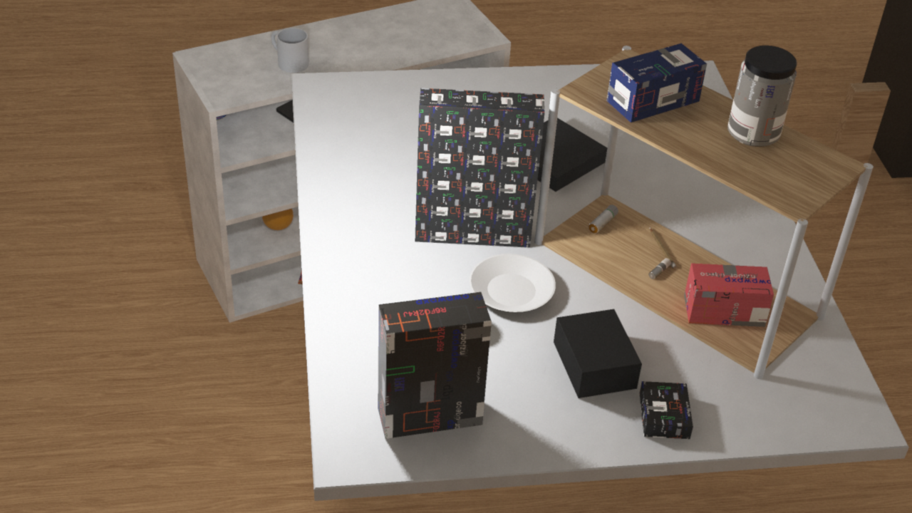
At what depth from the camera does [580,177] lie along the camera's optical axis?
242.7 centimetres

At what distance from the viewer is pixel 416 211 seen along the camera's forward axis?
2.219 meters

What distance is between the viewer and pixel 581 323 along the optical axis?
2.044 m

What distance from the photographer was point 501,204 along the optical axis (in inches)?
86.81

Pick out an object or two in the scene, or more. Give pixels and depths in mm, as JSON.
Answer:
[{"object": "box", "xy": [477, 167], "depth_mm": 2153}]

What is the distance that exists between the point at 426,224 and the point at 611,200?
36.7cm

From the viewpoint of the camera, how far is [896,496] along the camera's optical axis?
3.088m

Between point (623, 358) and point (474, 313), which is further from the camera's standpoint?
point (623, 358)

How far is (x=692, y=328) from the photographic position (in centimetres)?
212.1

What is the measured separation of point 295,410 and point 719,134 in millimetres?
1566

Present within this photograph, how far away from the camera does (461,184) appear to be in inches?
85.78

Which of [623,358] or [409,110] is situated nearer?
[623,358]

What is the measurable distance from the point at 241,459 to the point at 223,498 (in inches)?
4.81

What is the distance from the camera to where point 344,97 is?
2.595 meters

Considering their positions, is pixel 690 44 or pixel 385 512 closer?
pixel 385 512

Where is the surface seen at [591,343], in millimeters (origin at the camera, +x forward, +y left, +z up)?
(2011, -212, -137)

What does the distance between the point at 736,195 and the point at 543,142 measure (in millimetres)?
376

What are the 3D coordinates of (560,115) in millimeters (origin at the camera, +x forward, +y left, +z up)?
(2580, -210, 283)
